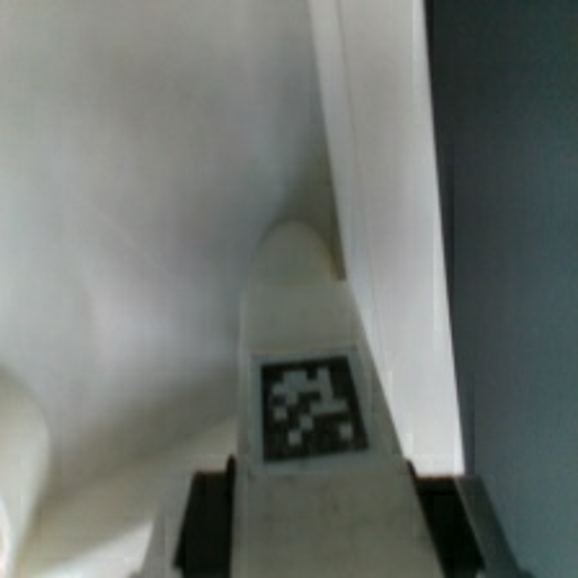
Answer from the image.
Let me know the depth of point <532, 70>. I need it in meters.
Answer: 0.135
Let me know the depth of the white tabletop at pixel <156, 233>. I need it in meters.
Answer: 0.141
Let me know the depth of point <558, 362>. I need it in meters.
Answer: 0.157
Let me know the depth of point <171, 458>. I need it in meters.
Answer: 0.152
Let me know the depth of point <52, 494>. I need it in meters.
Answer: 0.161
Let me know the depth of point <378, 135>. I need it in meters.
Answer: 0.110
